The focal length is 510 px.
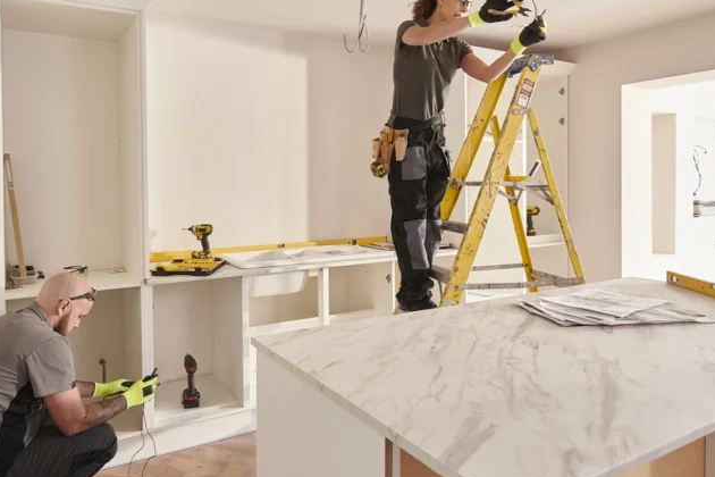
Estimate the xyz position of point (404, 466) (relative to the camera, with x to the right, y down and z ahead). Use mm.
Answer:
(78, 416, 1009)

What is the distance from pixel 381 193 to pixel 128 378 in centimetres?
214

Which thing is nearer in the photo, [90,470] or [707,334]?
[707,334]

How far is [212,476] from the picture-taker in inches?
95.3

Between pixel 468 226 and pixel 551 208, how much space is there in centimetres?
255

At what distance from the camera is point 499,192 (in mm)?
2209

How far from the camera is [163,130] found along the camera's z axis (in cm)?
288

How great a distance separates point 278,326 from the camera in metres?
3.04

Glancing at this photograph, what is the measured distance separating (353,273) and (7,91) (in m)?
2.37

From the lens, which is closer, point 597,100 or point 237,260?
point 237,260

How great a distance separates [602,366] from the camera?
115 centimetres

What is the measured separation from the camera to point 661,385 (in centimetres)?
105

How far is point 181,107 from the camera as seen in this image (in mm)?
2923

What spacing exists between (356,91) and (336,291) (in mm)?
1434

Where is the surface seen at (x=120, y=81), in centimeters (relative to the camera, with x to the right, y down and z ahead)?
(-131, -87, 262)

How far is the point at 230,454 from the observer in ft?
8.62

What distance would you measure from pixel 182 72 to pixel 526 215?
2745 millimetres

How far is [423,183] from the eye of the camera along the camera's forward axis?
83.7 inches

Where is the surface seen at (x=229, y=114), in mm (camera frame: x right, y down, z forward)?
(-815, -788, 3113)

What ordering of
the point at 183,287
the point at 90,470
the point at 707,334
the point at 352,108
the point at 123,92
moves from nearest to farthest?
1. the point at 707,334
2. the point at 90,470
3. the point at 123,92
4. the point at 183,287
5. the point at 352,108

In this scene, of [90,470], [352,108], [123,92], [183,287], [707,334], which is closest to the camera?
[707,334]

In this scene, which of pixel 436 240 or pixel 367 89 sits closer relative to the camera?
pixel 436 240

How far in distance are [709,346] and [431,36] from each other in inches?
49.8
